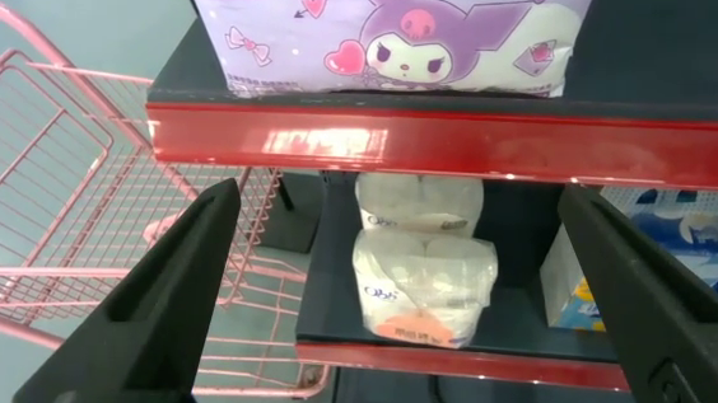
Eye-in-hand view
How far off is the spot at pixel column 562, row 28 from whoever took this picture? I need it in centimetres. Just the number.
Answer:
20
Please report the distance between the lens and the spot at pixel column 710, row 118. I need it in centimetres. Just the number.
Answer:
22
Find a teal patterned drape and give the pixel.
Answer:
Teal patterned drape not visible.
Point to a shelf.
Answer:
column 475, row 144
